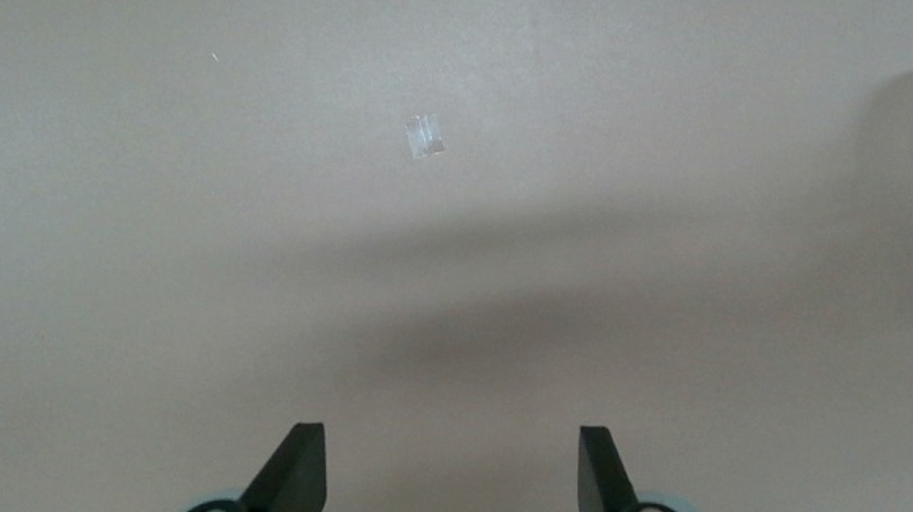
Tell me the sideways distance I'd have to cover to line up with the small pale scrap at (424,127). I need it in mm. Answer: left 39
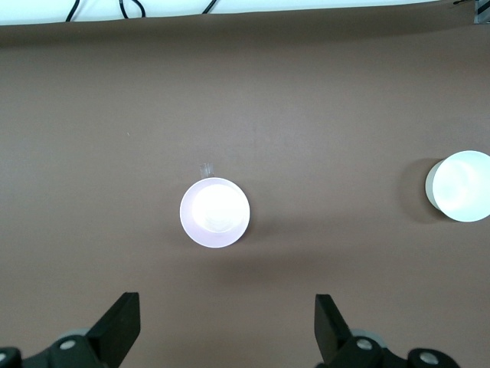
Tell me the sideways distance I'd have to cover to line up with the white bowl at (215,208). I need it in mm. Answer: left 49
